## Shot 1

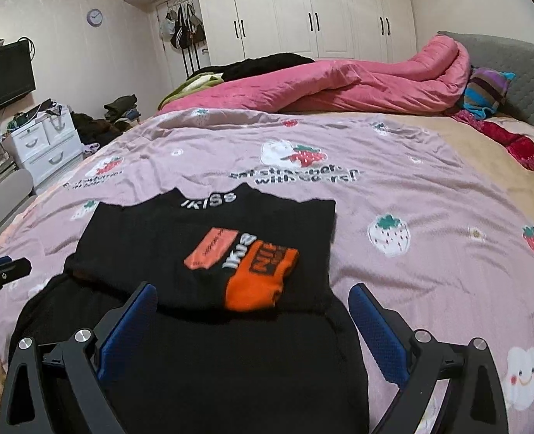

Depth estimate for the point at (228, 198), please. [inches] 15
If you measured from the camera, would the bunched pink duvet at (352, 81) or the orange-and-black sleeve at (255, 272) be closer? orange-and-black sleeve
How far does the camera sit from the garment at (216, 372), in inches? 6
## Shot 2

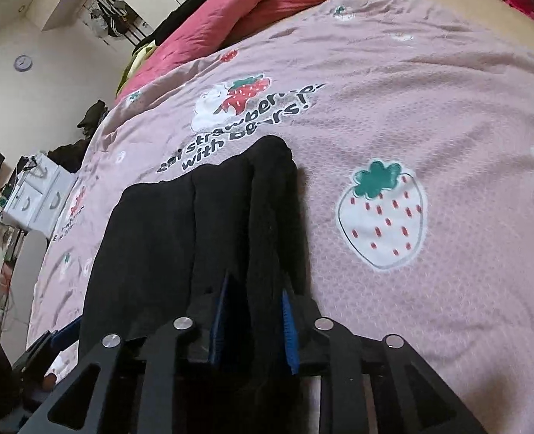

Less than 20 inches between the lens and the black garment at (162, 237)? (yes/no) yes
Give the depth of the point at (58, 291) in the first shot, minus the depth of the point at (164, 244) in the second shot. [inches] 2
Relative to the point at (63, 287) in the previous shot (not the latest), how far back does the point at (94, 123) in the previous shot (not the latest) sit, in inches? 48
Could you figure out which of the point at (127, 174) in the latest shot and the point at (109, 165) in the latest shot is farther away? point at (109, 165) in the latest shot
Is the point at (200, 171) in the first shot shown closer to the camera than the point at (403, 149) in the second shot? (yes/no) no
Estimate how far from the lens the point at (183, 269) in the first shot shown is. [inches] 10
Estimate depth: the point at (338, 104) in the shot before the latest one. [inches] 33
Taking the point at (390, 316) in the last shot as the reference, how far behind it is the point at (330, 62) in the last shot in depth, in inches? 6
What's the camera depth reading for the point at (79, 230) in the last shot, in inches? 16
